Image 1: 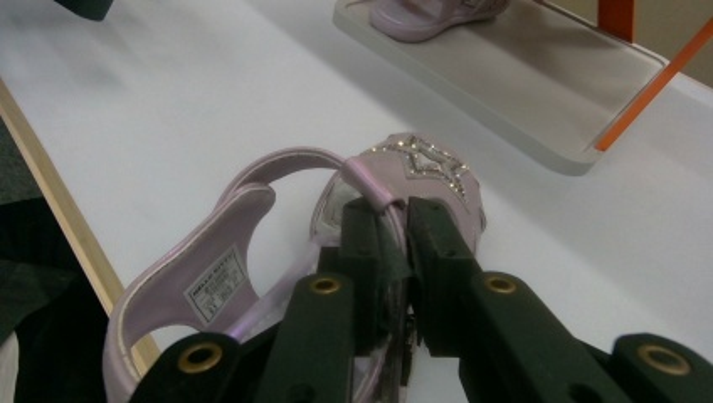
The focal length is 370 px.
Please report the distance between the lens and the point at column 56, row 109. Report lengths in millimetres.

195 mm

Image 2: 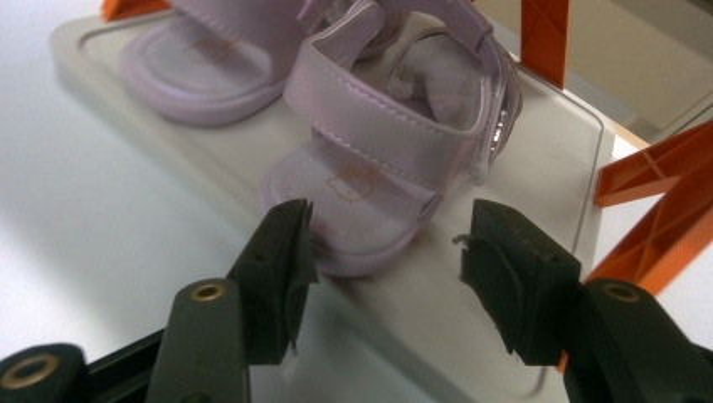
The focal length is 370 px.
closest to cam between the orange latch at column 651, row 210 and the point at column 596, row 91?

the orange latch at column 651, row 210

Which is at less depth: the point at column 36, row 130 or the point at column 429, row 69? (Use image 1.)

the point at column 36, row 130

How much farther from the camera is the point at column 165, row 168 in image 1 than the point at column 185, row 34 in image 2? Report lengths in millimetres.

31 mm

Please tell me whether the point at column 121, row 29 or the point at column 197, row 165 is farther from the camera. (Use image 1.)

the point at column 121, row 29

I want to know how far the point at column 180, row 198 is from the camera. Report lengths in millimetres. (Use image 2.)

134 mm

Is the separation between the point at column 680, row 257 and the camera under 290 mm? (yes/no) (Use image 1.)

yes

